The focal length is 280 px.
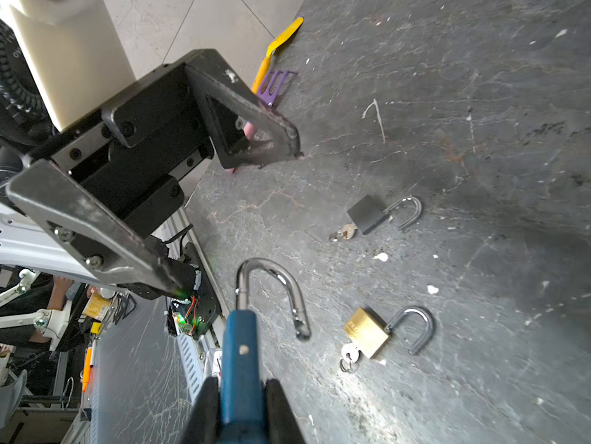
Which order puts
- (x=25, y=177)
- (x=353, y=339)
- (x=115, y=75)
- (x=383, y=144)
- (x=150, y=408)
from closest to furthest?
1. (x=25, y=177)
2. (x=115, y=75)
3. (x=353, y=339)
4. (x=383, y=144)
5. (x=150, y=408)

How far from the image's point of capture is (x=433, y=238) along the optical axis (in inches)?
10.76

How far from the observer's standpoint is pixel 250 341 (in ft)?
0.286

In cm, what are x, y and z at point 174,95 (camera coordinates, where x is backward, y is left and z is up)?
(-15.1, 7.0, 6.8)

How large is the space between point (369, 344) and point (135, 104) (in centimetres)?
25.1

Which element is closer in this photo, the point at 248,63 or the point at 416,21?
the point at 416,21

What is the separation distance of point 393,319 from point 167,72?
0.248m

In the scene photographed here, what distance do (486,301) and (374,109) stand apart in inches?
9.33

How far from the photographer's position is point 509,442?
0.653ft

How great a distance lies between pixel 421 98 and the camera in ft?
1.104

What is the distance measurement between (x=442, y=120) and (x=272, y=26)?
54.3 cm

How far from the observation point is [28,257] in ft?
1.031

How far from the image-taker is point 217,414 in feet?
0.234

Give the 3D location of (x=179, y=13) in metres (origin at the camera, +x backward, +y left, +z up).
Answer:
(-0.564, 0.248, 0.414)

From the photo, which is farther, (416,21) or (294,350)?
(416,21)

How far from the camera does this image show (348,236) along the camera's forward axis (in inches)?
12.73

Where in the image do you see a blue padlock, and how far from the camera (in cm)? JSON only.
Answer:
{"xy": [239, 361], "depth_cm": 8.0}

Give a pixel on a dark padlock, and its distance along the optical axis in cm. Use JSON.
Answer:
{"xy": [369, 213], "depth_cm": 31.0}

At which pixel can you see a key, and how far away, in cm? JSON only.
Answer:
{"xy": [349, 357], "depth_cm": 27.4}

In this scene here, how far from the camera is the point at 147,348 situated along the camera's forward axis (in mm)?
514
